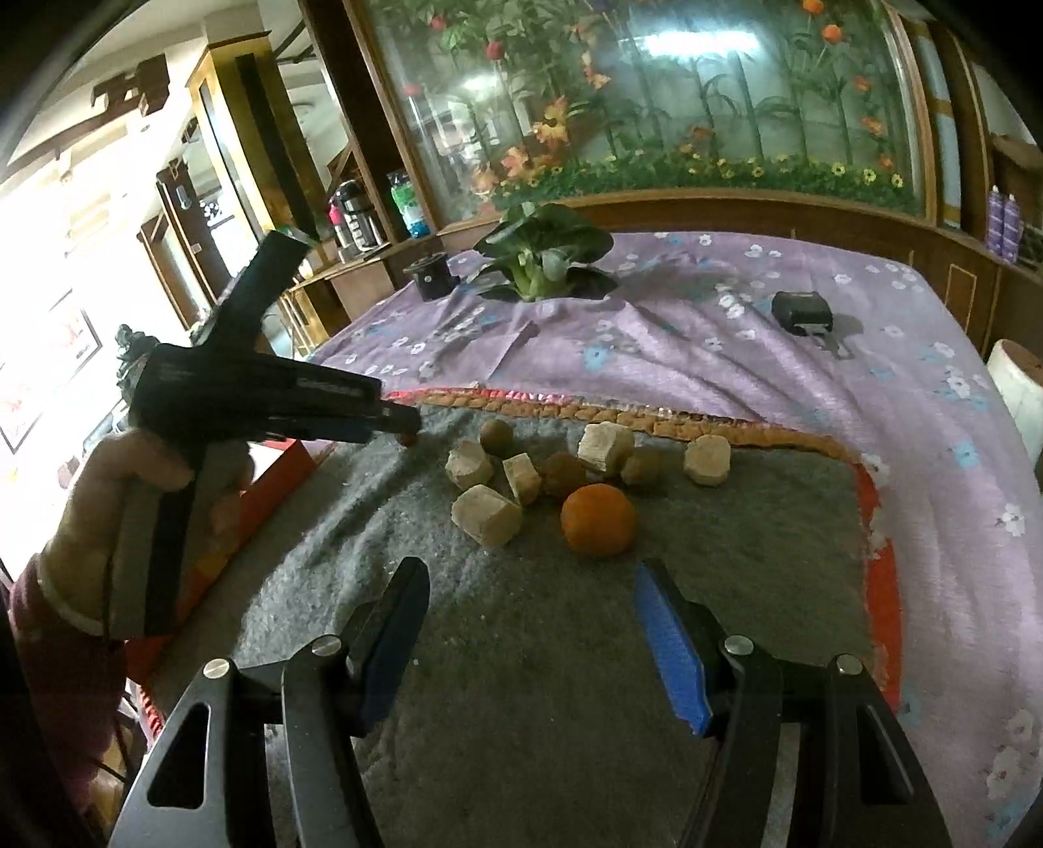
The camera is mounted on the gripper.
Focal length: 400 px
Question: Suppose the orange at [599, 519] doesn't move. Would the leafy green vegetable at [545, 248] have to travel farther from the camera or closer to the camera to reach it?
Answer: Closer.

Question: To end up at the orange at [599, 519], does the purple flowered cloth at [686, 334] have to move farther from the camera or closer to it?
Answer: Closer.

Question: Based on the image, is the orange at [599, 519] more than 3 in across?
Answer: No.

